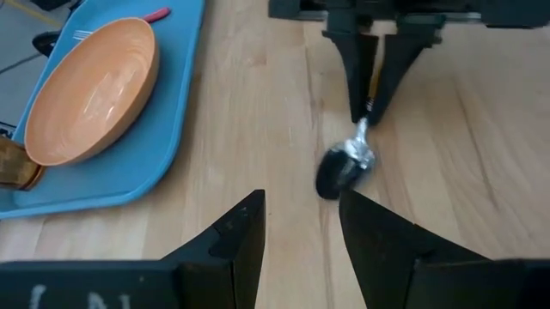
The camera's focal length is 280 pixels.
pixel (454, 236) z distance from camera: 183 millimeters
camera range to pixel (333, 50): 286 millimeters
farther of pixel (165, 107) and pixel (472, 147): pixel (165, 107)
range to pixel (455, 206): 189 millimeters
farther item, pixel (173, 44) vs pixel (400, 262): pixel (173, 44)
